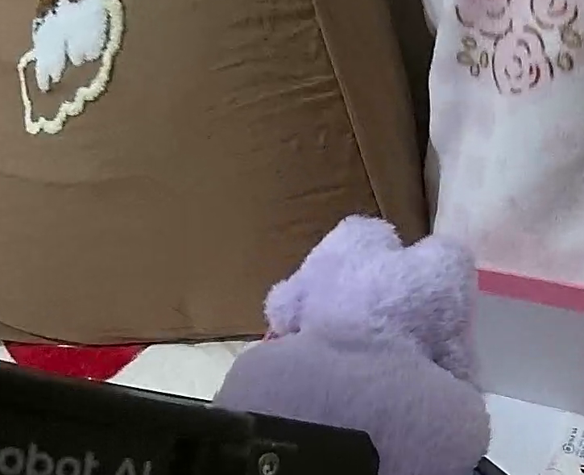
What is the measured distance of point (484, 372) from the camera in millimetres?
303

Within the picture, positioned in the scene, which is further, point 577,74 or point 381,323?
point 577,74

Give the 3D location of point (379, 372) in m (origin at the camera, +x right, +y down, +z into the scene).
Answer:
(0.019, 0.029, 0.126)

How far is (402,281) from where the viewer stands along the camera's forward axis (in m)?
0.15

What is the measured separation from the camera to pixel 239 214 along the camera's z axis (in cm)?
34.1

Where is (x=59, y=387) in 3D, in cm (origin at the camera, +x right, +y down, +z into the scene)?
(-2.9, 1.7, 6.8)

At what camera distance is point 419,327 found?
0.14 m

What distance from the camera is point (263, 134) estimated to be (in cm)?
31.9

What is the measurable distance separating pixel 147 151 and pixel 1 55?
0.650 ft

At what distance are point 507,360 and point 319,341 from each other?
183mm

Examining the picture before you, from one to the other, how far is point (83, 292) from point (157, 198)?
0.11 m

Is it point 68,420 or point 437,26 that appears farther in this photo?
point 437,26

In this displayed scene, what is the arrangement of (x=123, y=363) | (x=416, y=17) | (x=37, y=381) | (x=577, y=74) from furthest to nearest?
(x=123, y=363) → (x=416, y=17) → (x=577, y=74) → (x=37, y=381)

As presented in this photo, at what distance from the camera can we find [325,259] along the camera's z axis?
164mm

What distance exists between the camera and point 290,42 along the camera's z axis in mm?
301

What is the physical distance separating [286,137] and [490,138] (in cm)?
10.4

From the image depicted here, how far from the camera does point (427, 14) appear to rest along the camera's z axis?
310mm

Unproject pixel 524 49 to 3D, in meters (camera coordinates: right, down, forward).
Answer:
(0.099, -0.085, 0.242)

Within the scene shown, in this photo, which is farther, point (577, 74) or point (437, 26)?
point (437, 26)

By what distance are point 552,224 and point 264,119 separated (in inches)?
6.08

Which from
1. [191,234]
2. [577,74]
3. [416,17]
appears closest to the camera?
[577,74]

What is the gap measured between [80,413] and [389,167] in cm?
27.6

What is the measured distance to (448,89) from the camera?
29.4 centimetres
